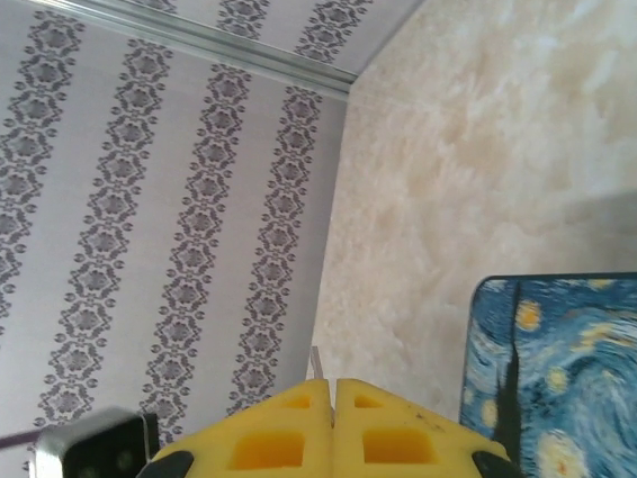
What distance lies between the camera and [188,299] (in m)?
0.719

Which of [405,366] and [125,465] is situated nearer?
[125,465]

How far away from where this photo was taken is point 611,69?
0.819 feet

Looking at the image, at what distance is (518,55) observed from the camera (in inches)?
13.20

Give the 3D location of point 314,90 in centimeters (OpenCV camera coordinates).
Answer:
(-0.7, -27.4, 81.4)

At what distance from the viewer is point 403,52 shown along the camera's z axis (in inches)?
22.33

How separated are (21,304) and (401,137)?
0.586 metres

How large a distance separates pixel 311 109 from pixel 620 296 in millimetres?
726

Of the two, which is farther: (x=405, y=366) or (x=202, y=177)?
(x=202, y=177)

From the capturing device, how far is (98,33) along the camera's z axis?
716mm

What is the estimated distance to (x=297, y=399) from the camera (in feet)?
0.269

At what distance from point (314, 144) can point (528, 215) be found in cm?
55.6

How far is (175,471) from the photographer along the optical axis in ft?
0.199

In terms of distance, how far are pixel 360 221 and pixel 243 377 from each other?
33.5 centimetres

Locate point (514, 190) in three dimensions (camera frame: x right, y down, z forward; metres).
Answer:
(0.141, -0.035, 0.312)

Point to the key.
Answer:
(315, 361)

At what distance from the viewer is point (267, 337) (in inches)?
29.46

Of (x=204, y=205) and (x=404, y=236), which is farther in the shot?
(x=204, y=205)
